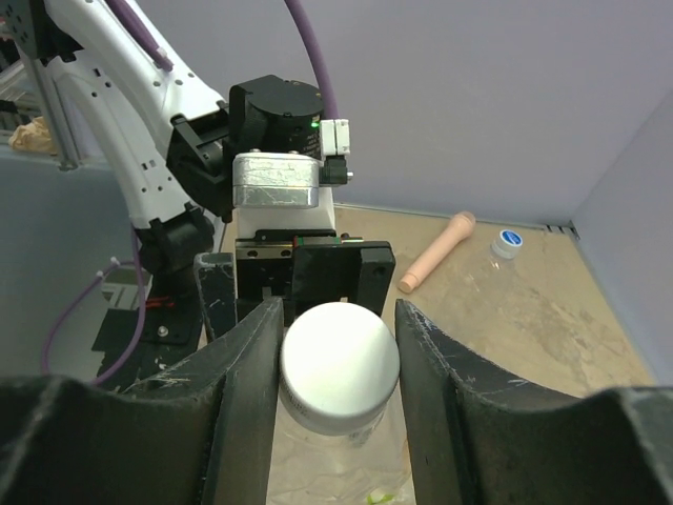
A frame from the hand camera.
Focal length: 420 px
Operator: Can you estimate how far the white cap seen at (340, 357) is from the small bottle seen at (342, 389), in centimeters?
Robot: Around 1.1 cm.
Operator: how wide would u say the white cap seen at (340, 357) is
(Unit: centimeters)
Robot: 3.7 cm or so.
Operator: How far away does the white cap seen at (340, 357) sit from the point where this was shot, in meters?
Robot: Close to 0.130 m.
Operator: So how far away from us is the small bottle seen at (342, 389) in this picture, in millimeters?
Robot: Depth: 123 mm.
